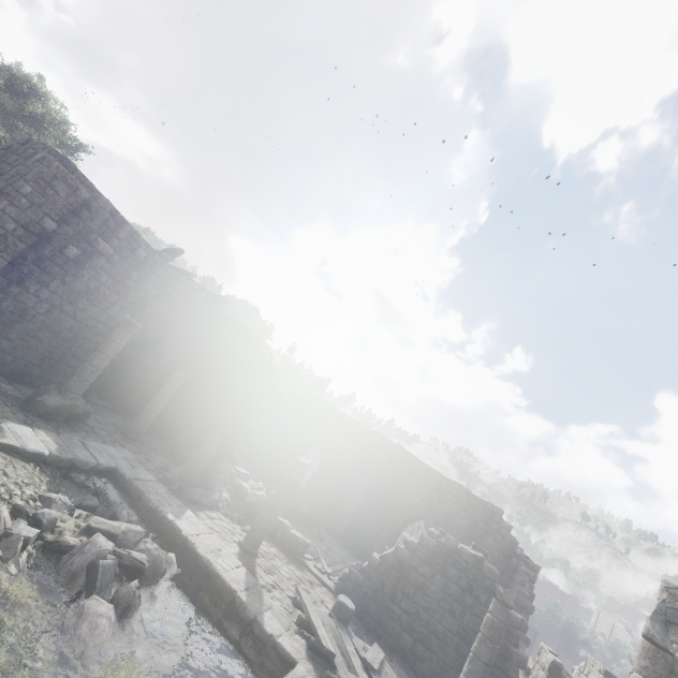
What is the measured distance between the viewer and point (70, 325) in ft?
43.1

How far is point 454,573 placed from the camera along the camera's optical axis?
11.9 meters

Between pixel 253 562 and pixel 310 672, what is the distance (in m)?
4.24

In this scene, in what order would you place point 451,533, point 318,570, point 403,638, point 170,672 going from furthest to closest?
point 451,533 → point 318,570 → point 403,638 → point 170,672

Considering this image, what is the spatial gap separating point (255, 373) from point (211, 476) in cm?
533

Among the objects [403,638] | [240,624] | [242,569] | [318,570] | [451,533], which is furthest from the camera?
[451,533]

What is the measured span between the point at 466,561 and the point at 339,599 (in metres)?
4.89

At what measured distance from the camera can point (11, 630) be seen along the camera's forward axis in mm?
4575

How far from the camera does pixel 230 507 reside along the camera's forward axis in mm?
13268

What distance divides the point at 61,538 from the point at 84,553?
0.49m

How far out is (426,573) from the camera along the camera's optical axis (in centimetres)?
1206

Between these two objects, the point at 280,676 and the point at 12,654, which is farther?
the point at 280,676

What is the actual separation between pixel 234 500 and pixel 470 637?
30.9 feet

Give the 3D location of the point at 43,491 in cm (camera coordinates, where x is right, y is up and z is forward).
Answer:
(-647, -335, 751)

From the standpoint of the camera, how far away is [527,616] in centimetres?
1588

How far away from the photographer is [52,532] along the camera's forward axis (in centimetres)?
641

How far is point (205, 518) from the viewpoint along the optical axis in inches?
450

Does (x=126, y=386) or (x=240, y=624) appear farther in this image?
(x=126, y=386)

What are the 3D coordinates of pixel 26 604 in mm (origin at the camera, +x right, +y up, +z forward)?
(-4587, -3897, 5036)

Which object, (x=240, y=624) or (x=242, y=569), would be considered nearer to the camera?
(x=240, y=624)

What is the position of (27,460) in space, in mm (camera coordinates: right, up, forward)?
(-7172, -2809, 7895)

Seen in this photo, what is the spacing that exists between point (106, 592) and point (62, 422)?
756 cm

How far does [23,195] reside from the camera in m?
10.1
